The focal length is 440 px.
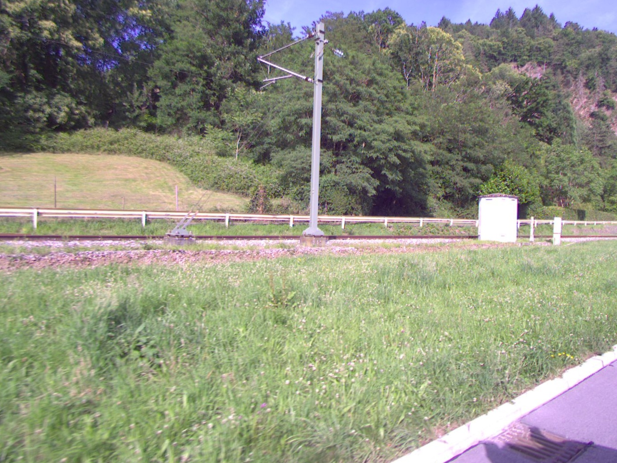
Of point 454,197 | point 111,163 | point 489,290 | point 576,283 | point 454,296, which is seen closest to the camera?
point 454,296

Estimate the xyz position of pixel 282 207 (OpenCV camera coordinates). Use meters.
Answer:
(-1.68, -1.48, 29.00)

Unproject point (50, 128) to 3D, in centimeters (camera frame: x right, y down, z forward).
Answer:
(-2626, -1015, 4609)

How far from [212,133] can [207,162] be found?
4266 millimetres

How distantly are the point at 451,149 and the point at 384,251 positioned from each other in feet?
125

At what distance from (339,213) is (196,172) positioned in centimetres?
1187

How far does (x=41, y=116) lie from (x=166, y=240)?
1361 inches

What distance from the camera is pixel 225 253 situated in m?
12.3

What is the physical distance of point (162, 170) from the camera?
3682 cm

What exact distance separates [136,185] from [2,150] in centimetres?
1400

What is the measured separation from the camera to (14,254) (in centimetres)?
916

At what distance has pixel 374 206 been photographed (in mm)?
40274

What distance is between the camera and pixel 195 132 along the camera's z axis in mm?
47293

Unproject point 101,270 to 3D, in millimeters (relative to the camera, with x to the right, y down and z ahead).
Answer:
(-3657, 670, 7986)

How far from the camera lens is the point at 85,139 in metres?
40.9

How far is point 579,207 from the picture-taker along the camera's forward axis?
2438 inches

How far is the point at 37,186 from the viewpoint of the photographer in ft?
90.7

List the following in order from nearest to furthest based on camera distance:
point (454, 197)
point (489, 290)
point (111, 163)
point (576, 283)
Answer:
point (489, 290), point (576, 283), point (111, 163), point (454, 197)

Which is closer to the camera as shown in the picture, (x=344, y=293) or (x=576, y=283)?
(x=344, y=293)

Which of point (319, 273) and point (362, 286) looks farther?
point (319, 273)

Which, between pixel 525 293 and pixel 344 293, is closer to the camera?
pixel 344 293

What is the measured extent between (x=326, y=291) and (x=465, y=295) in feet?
7.89

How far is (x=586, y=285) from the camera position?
876 cm
